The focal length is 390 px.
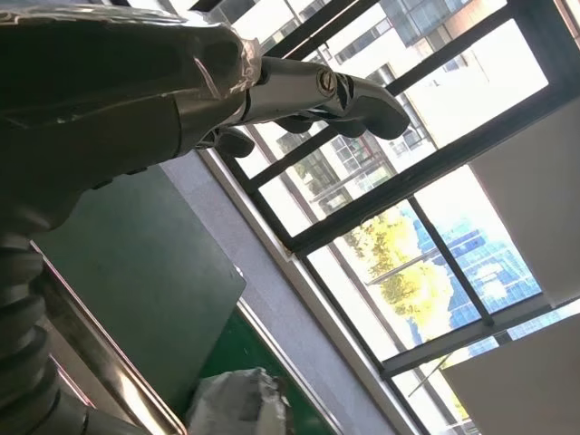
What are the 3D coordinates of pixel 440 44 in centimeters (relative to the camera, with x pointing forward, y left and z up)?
(258.3, -96.6, 110.9)

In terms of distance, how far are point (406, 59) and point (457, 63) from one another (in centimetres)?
31.7

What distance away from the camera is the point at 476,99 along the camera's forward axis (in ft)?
8.648

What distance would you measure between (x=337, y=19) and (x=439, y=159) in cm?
117.5

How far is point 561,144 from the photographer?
8.223 feet

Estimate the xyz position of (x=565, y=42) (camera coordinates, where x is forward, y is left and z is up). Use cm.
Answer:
(238.7, -160.7, 102.4)

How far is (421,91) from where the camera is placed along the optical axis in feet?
8.889

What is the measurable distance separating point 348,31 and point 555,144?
4.915 feet

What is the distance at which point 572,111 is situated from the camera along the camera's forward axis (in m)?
2.456

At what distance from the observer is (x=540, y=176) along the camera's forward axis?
8.434ft

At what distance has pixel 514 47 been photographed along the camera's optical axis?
2.491 m

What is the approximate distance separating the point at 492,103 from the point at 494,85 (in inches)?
4.40

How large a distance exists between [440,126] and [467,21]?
0.650 m

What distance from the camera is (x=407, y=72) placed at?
2670 millimetres

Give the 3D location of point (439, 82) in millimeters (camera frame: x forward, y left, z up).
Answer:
(2665, -983, 897)

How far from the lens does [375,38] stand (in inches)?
105.54

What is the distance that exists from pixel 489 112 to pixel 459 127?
0.648ft

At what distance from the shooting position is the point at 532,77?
2515 millimetres
